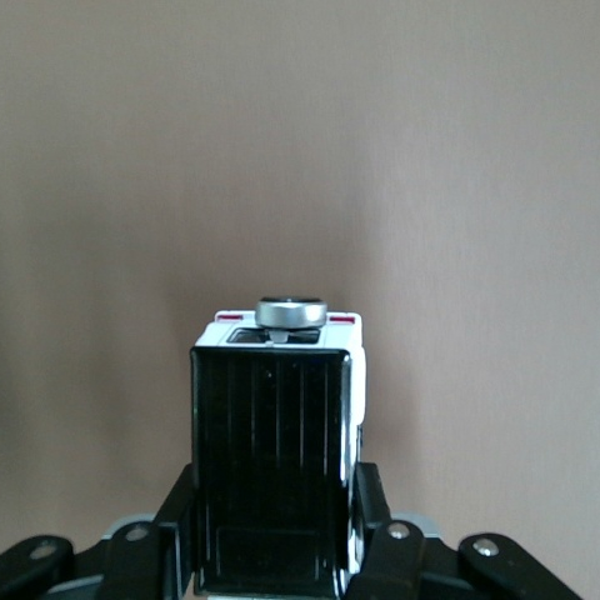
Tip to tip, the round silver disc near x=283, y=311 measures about 2.0 centimeters.
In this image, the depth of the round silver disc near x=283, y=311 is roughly 12.9 centimeters.
